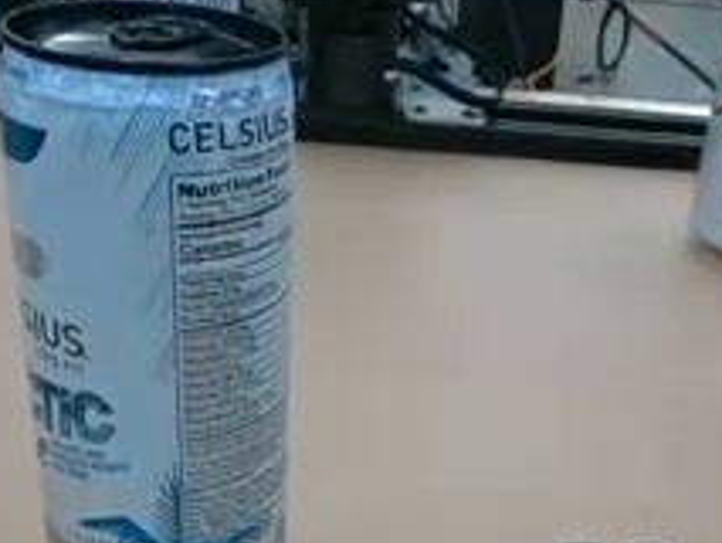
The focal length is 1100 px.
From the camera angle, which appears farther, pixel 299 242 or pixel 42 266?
pixel 299 242

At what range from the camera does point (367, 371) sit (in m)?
0.44

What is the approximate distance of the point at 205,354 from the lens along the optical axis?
0.755 feet

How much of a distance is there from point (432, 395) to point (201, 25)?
0.710ft

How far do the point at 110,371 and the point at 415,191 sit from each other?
1.399 ft

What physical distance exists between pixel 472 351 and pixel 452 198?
18.8 cm

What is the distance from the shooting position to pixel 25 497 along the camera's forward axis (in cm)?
35.7

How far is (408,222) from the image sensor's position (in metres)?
0.60

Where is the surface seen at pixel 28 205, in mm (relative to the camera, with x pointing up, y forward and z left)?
(12, 221, 62)

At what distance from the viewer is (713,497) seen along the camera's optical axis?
370 millimetres

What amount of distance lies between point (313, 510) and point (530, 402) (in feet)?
0.37

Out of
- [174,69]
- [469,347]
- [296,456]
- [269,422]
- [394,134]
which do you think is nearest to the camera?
[174,69]

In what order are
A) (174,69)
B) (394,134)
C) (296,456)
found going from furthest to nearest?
(394,134), (296,456), (174,69)

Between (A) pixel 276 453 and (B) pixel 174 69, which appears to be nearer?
(B) pixel 174 69

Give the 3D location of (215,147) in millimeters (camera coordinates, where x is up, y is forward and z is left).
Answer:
(22, 215, 26)

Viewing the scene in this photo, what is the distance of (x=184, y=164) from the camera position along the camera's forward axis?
21.4cm

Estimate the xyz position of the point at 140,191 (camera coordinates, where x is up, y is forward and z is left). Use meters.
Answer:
(0.014, 0.215, 0.040)

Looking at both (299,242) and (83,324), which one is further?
(299,242)

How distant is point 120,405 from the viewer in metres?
0.23

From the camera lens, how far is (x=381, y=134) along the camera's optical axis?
2.319ft

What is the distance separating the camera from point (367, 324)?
0.48 m

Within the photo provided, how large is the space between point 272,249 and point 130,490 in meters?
0.06

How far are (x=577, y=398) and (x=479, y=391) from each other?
0.129ft
